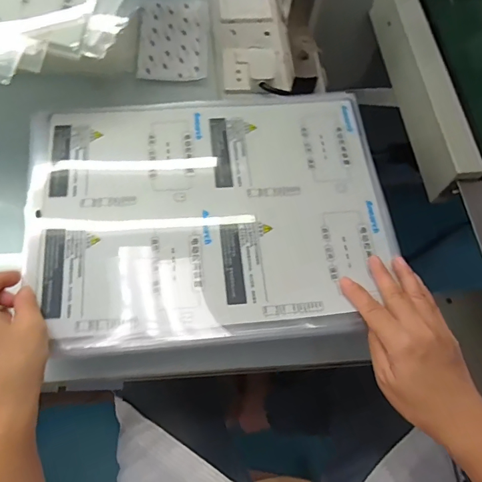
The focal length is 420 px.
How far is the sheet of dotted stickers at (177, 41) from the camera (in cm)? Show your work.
Endpoints: (173, 1), (172, 82)
Actual size: about 12.8 cm
Apparent size = sqrt((173 - 172)^2 + (82 - 1)^2) = 81 px
Distance from the camera = focal length * actual size / apparent size = 420 * 12.8 / 81 = 66.4 cm
